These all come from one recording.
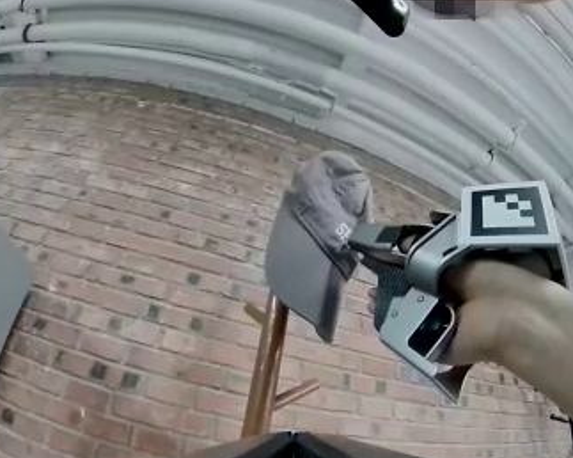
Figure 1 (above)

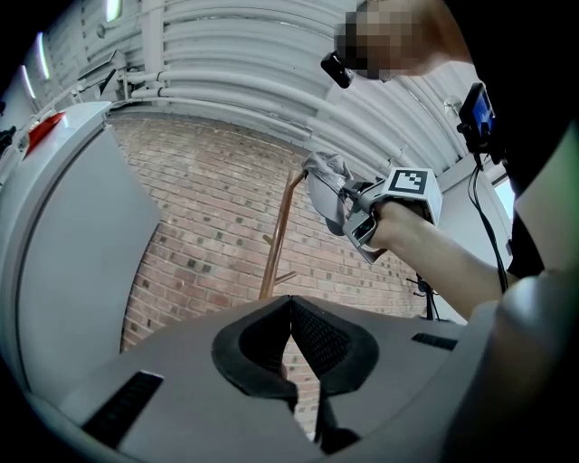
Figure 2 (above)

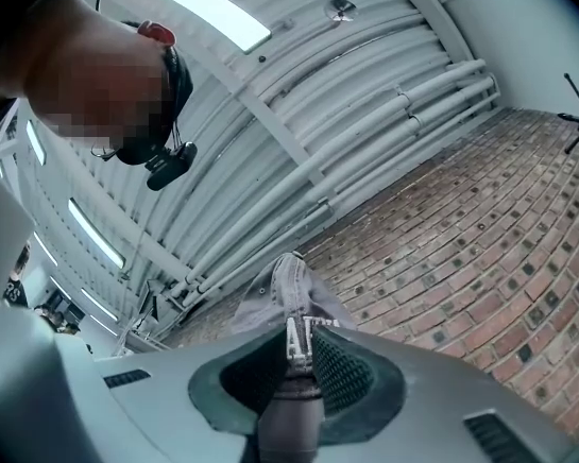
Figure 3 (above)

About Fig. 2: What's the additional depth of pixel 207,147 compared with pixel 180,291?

The gap is 34.6 cm.

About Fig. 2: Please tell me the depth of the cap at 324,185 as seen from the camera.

About 29.3 cm.

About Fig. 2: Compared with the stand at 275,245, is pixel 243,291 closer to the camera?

no

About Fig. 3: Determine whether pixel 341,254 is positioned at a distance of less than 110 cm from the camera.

yes

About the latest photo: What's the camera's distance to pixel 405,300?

Its depth is about 44.0 cm.

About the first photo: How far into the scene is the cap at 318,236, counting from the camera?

It's roughly 27.9 cm from the lens.

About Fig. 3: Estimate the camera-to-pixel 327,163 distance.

Approximately 118.3 cm.

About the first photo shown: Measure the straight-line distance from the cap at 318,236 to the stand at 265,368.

I'd say 16.5 cm.

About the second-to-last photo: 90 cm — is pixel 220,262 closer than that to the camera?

yes

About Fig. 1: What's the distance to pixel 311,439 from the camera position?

Looks like 8.0 cm.

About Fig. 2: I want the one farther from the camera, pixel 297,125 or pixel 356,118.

That would be pixel 297,125.

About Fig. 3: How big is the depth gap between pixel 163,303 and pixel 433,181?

It's 114.5 cm deeper.

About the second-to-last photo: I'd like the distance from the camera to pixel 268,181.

Roughly 90.0 cm from the viewpoint.

